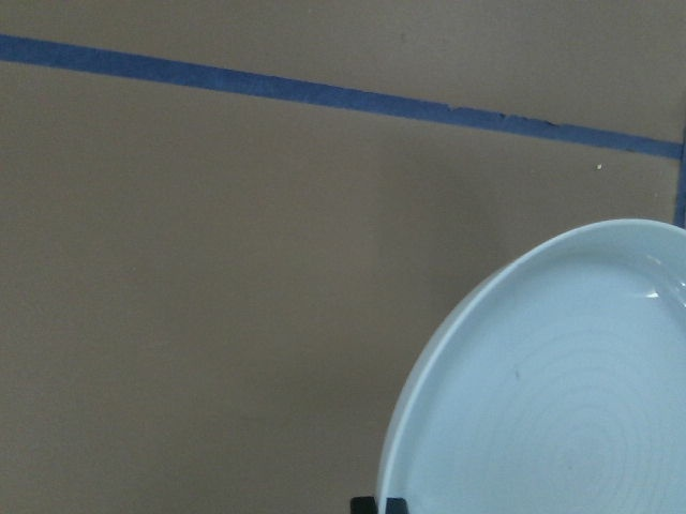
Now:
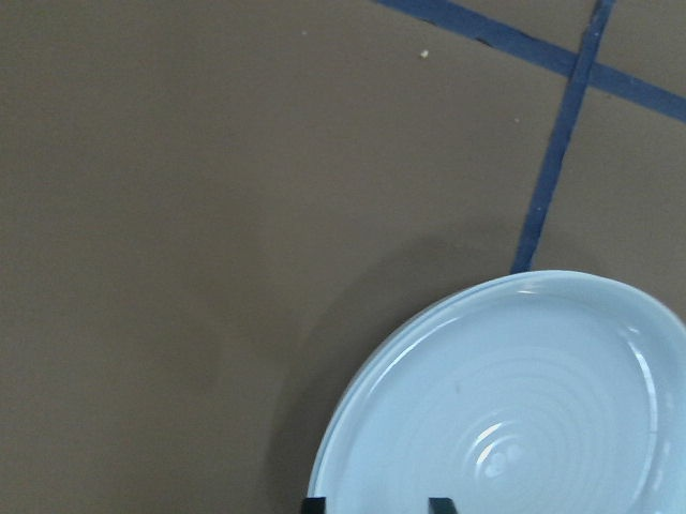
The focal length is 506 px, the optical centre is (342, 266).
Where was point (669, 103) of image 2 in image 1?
out of view
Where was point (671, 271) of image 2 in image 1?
out of view
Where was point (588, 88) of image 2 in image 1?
out of view
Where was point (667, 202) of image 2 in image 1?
out of view
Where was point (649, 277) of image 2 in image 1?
out of view
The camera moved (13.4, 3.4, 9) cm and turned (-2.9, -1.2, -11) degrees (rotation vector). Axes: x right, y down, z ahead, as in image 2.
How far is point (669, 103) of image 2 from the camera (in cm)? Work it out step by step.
In image 1: out of view, so can't triangulate
Depth by eye ≈ 22.3 cm
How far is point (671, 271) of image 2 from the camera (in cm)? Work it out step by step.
In image 1: out of view, so can't triangulate
Depth by eye ≈ 24.1 cm
